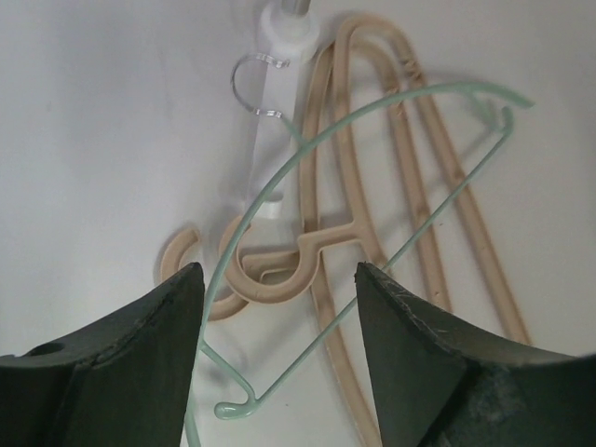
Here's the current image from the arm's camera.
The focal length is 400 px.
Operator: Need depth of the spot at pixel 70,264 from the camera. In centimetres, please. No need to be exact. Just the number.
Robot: 30
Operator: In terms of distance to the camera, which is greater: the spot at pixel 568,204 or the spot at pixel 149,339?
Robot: spot at pixel 568,204
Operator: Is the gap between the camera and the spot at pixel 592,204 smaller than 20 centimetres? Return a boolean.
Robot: false
